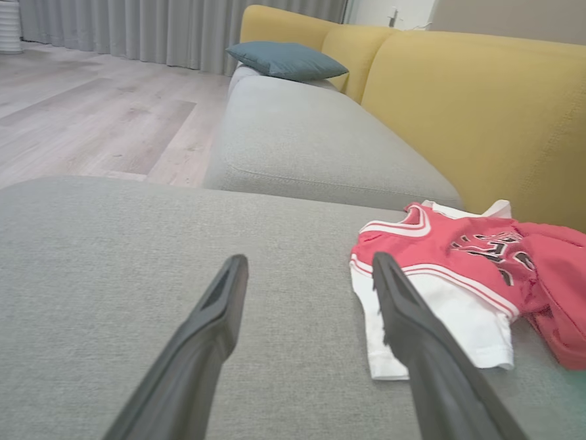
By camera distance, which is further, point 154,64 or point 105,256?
point 154,64

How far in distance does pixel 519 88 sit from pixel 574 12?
0.50 m

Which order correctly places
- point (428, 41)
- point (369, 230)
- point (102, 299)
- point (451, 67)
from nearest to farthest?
1. point (102, 299)
2. point (369, 230)
3. point (451, 67)
4. point (428, 41)

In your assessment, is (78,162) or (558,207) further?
(78,162)

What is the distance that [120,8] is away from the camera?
3.08 metres

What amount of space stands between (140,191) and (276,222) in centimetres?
17.4

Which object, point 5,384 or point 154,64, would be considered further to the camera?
point 154,64

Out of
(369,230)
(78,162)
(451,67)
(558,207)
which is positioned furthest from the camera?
(78,162)

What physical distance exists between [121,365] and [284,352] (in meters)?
0.10

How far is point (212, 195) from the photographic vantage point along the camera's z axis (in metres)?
0.43

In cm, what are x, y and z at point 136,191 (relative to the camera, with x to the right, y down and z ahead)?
(-18.9, -3.4, 39.9)

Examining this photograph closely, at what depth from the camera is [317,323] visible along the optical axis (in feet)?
0.81

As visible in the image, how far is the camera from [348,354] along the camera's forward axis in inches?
8.91

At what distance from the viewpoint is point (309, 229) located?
14.63 inches

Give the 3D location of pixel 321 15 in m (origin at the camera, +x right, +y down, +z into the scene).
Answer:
(0.293, -2.068, 3.297)

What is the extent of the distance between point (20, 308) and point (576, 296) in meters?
0.42

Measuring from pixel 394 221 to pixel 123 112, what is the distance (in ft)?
6.04

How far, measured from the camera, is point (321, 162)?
655mm

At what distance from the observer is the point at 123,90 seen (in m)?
2.19

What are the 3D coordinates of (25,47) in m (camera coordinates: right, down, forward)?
(-2.332, -1.503, 2.854)

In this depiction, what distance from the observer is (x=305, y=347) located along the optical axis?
0.741ft

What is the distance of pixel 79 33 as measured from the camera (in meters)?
3.15

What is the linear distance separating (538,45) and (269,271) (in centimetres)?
80.4
